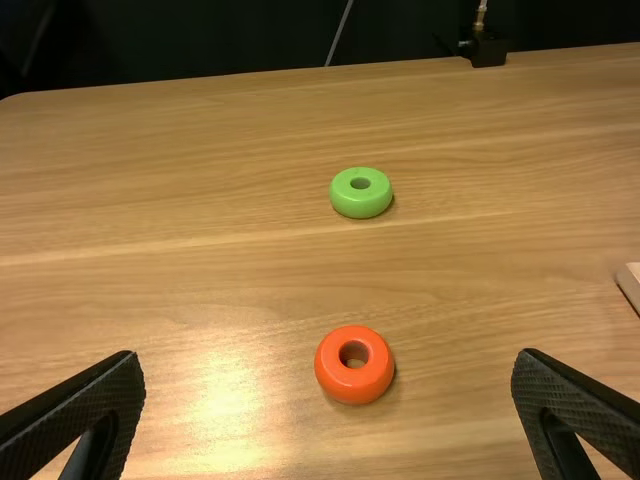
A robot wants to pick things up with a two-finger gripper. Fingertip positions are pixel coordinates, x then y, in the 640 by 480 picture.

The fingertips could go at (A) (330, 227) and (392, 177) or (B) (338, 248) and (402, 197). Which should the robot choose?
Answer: A

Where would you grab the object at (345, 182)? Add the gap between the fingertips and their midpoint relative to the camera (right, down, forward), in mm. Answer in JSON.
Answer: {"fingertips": [[317, 198], [404, 199]], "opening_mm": 73, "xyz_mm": [31, -33, 331]}

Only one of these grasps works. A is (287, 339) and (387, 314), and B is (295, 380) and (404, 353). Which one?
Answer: B

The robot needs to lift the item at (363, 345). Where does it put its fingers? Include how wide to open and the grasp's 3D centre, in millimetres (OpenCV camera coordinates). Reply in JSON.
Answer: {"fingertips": [[296, 369], [411, 373]], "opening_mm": 64, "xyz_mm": [17, 74, 218]}

